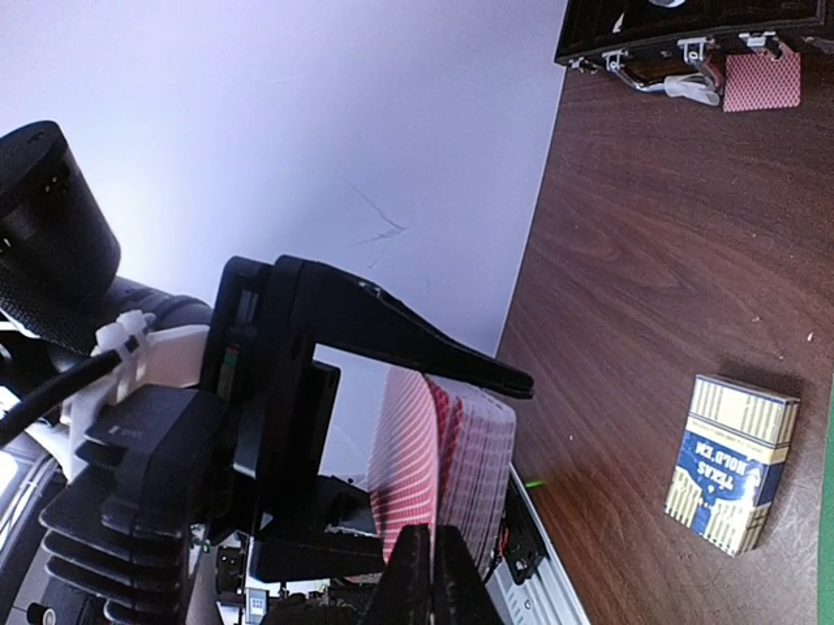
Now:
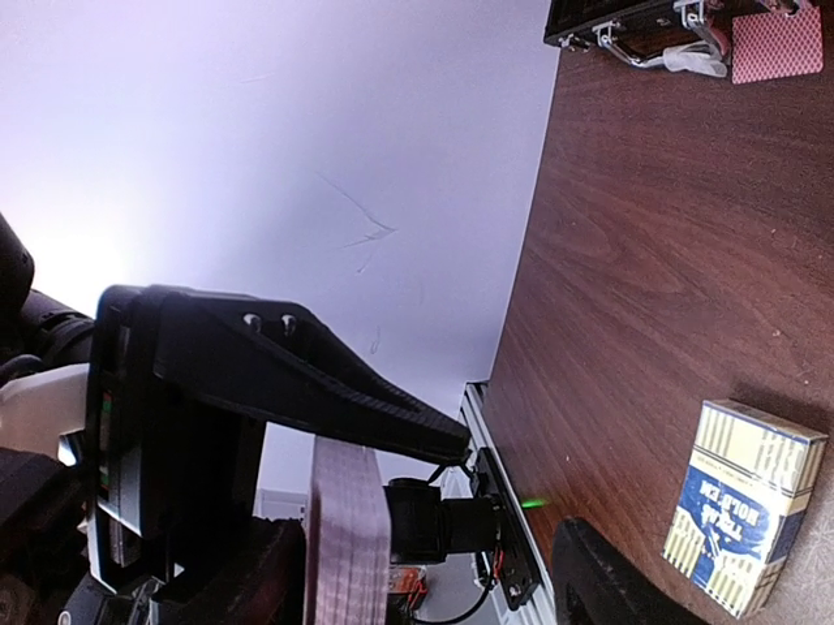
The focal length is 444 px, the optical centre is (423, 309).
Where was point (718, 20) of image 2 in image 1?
[715, 58]
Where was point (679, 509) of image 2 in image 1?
[678, 469]
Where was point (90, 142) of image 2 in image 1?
[110, 134]
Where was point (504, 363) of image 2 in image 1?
[507, 355]
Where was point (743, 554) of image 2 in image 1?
[735, 500]
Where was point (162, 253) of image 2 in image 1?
[179, 245]
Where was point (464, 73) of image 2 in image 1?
[476, 85]
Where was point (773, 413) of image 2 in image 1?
[755, 384]
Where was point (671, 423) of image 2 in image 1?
[667, 399]
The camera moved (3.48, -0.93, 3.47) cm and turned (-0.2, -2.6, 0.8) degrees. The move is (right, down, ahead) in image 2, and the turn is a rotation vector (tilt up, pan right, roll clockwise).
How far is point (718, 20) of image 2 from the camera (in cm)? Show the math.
In image 1: (715, 58)
Lens distortion: too large to triangulate
Depth ≈ 16.5 cm
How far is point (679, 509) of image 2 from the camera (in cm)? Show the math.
In image 1: (678, 469)
Lens distortion: too large to triangulate
Depth ≈ 18.8 cm
